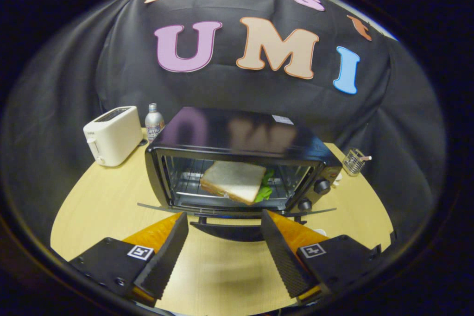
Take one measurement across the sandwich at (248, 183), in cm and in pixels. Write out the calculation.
Actual span ≈ 12.5 cm
Edges: (207, 170), (271, 191)
Span in the image = sqrt((271 - 207)^2 + (191 - 170)^2) = 67 px
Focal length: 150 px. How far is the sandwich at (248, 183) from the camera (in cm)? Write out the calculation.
Depth = focal length * actual span / span in the image = 150 * 12.5 / 67 = 28.0 cm
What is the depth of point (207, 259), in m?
0.211
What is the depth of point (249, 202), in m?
0.232
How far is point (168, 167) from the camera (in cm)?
23.4
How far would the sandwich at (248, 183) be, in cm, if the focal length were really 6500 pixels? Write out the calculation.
Depth = focal length * actual span / span in the image = 6500 * 12.5 / 67 = 1212.7 cm
